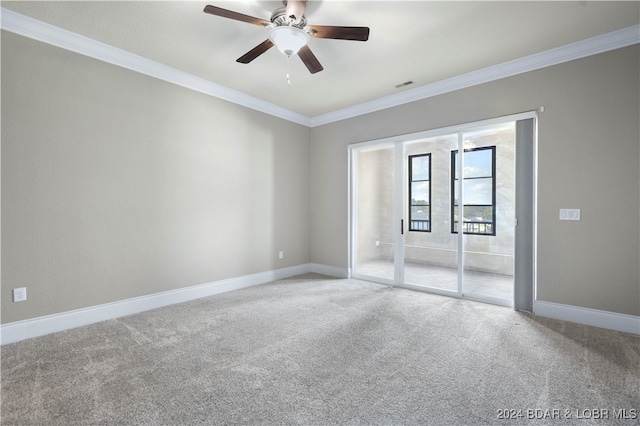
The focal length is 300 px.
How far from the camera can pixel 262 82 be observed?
410 centimetres

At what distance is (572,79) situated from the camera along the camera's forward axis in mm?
3225

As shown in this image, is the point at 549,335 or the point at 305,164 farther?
the point at 305,164

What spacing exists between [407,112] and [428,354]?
11.2 feet

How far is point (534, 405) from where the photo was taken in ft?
6.11

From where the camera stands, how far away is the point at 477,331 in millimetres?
2977

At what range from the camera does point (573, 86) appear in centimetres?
322

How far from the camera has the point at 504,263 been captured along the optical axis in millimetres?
4480

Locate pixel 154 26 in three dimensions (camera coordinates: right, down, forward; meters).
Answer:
(-1.59, -1.80, 2.85)

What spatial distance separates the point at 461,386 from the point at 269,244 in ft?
11.6

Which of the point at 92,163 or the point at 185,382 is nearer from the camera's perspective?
the point at 185,382

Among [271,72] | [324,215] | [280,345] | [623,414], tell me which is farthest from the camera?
[324,215]

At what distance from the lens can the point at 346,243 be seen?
524 cm

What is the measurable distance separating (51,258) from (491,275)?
18.1 feet

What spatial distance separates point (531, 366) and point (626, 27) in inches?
130

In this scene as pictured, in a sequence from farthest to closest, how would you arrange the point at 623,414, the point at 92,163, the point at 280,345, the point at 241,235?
the point at 241,235 > the point at 92,163 > the point at 280,345 > the point at 623,414

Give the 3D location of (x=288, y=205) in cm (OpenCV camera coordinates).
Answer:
(-57, -14, 536)

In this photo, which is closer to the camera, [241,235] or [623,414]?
[623,414]

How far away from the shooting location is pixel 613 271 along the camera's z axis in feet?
9.87

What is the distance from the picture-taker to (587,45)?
3.08 m

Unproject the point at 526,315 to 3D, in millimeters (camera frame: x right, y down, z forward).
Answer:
(2380, 1181, 3406)

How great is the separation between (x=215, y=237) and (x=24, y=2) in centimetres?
295

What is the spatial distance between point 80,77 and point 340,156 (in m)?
3.67
